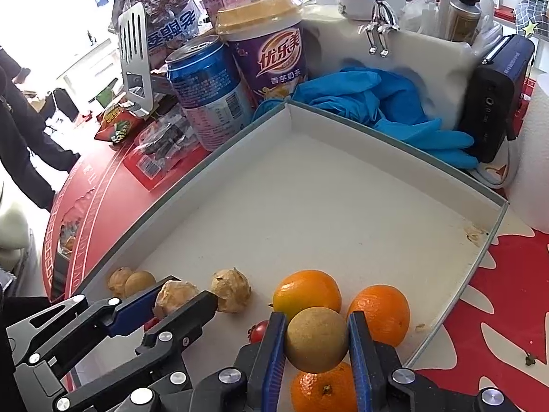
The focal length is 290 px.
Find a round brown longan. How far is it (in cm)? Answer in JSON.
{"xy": [316, 339], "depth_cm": 10.4}
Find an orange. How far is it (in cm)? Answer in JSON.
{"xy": [324, 400], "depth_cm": 12.1}
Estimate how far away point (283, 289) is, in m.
0.16
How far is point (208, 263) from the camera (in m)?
0.21
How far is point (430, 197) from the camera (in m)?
0.21
